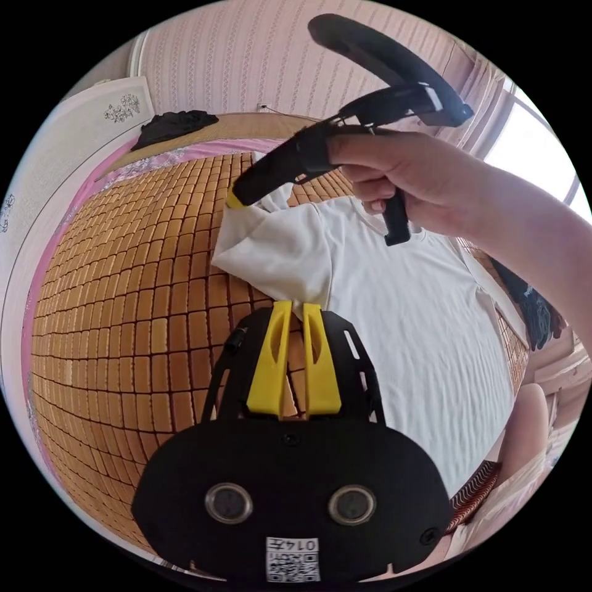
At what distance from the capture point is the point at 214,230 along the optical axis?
0.768 feet

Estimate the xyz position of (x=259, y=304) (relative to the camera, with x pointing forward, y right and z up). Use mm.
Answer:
(199, -45, -2)

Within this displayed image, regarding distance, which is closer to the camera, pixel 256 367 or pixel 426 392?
pixel 256 367

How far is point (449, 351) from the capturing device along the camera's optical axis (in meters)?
0.216

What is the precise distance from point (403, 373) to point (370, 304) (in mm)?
102

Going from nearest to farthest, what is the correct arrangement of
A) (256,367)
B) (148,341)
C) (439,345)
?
(256,367)
(148,341)
(439,345)

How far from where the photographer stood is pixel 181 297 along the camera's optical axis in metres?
0.184

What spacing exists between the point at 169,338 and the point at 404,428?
0.299 meters

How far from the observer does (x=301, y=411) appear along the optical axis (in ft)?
0.509

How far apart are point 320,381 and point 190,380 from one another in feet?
0.498

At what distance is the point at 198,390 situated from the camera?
0.482 feet

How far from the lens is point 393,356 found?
0.641 ft

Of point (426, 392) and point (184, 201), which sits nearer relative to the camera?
point (426, 392)

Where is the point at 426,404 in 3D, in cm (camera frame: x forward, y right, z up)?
(17.3, 17.5, -13.8)

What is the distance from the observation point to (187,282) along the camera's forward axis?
0.193 meters

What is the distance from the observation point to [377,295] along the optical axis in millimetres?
229

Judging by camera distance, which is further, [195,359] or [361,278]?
[361,278]

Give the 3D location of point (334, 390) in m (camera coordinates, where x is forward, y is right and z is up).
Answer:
(0.066, 0.015, -0.036)

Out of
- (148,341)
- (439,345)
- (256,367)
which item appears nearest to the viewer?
(256,367)

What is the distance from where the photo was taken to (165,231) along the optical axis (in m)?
0.221

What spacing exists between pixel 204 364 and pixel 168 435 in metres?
0.092

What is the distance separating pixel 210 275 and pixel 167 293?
61mm

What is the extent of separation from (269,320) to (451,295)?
14.73 inches
